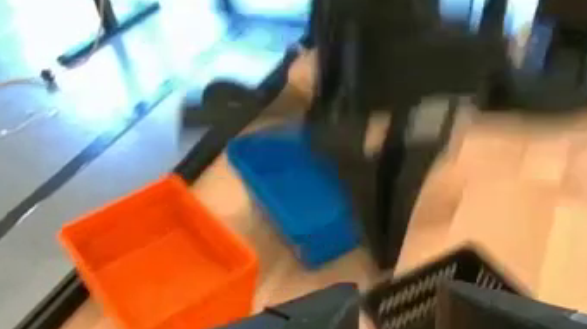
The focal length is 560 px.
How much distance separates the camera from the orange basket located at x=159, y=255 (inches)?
The depth is 21.5 inches.

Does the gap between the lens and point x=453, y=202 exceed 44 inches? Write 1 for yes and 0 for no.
0

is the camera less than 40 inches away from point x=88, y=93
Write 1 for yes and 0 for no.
0

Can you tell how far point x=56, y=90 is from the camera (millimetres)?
I'd say 2792 millimetres.

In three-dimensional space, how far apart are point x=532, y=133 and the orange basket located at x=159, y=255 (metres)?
About 0.457 metres, straight-line.

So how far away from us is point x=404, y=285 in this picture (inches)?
16.1 inches from the camera.

